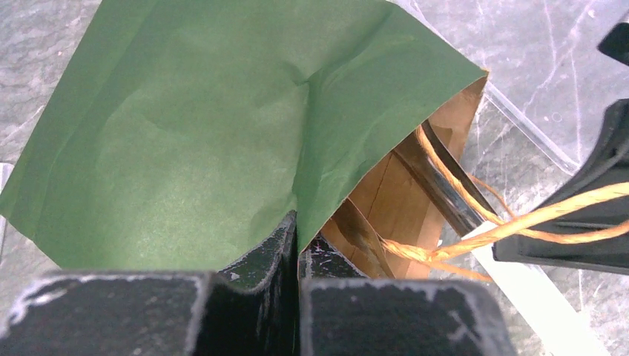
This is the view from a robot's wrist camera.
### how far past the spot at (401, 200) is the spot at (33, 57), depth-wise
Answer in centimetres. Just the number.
10.1

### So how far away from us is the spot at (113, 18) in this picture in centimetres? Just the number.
25.6

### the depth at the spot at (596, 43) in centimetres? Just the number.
34.9

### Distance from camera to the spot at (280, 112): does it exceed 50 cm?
No.

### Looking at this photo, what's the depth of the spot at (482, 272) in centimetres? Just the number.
30.2

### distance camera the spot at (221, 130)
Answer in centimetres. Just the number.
21.8

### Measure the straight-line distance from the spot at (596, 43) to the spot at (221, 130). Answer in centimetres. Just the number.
41.4

